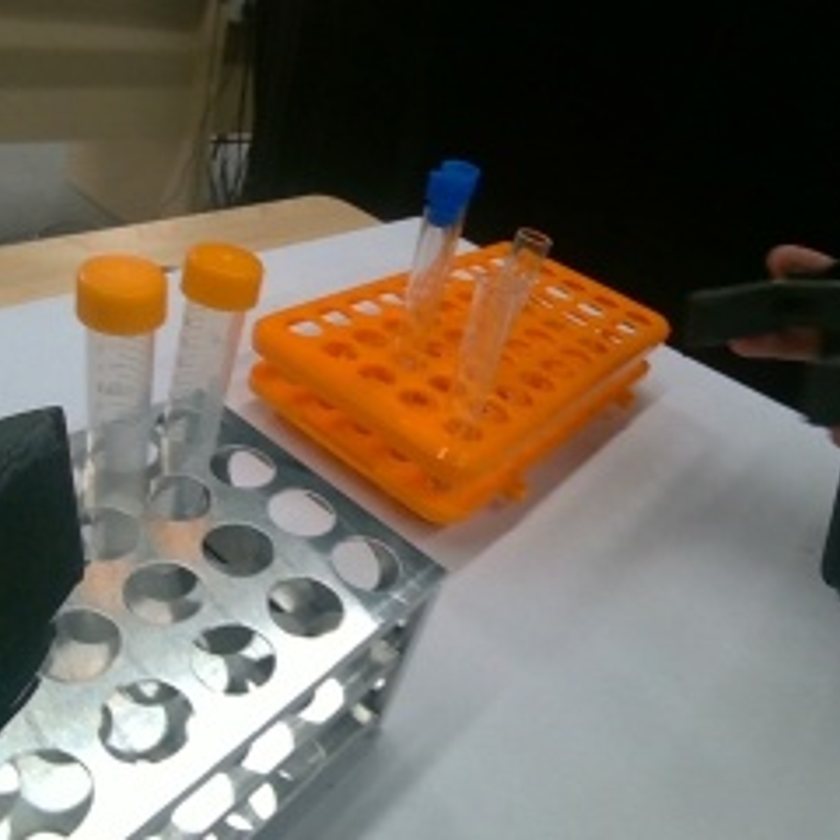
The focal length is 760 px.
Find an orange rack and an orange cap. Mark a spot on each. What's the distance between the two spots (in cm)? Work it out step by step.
Orange rack: pixel (362, 400), depth ≈ 31.5 cm
Orange cap: pixel (120, 281), depth ≈ 17.4 cm
Offset in the image plane ≈ 5.9 cm
Depth offset = 31.5 - 17.4 = 14.1 cm
Total distance = √(offset in the image plane² + depth offset²) = √(5.9² + 14.1²) = 15.3 cm
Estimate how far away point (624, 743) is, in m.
0.262
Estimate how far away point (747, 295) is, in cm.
33.3
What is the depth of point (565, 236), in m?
1.225
